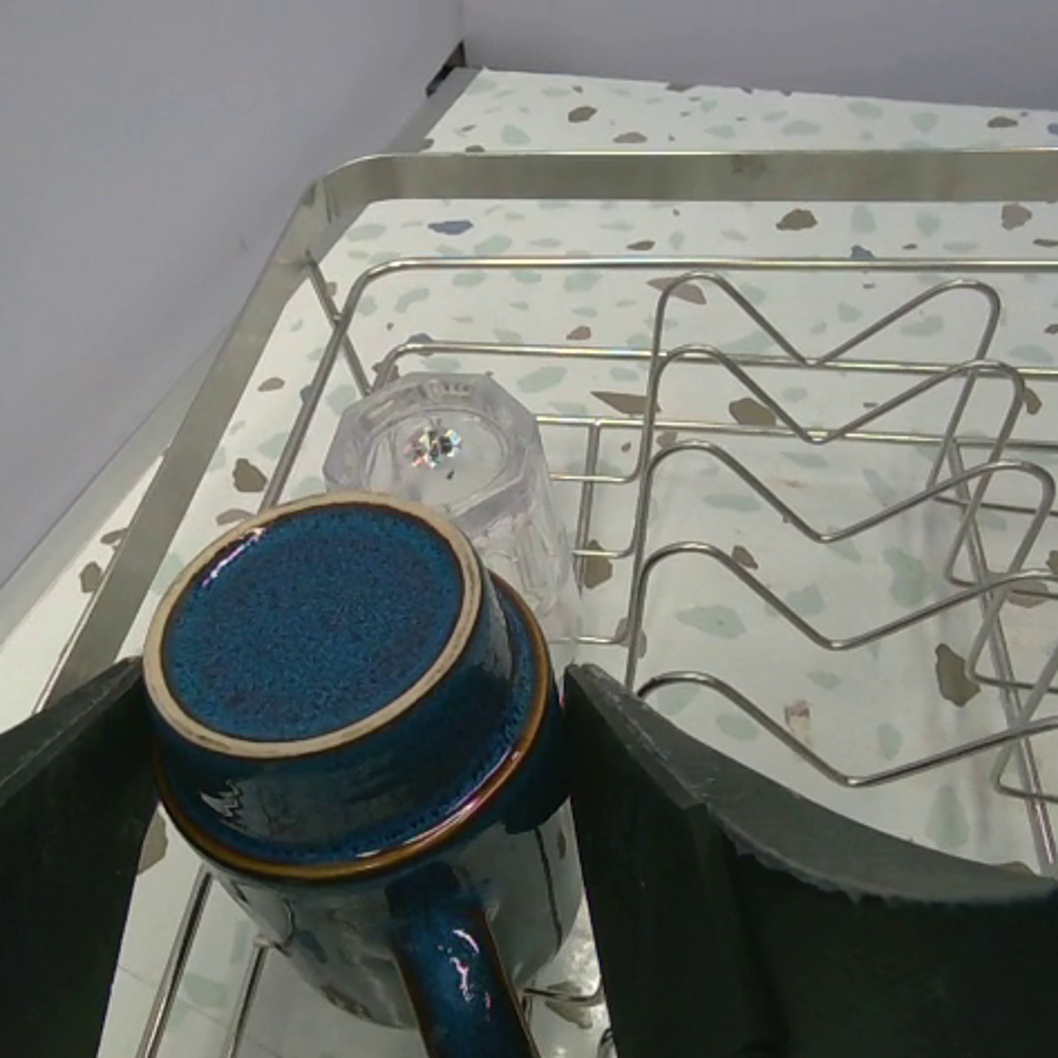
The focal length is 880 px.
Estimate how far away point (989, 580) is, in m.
0.264
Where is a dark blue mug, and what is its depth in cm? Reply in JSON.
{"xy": [350, 681], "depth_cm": 10.6}
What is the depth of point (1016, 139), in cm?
41.0
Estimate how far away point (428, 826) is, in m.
0.106
